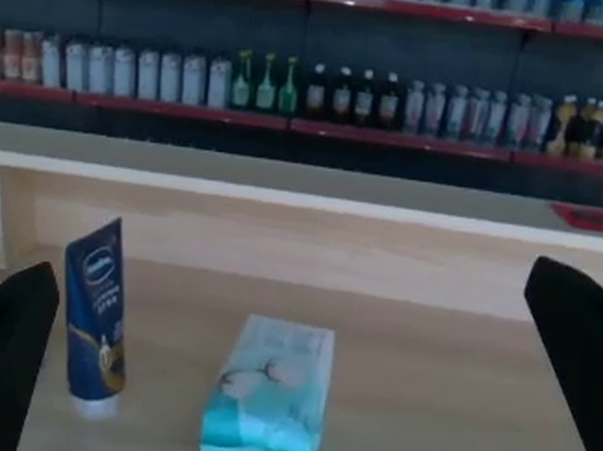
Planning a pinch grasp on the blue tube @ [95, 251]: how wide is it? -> 5.0 cm
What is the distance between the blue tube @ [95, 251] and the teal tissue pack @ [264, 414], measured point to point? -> 20.2 cm
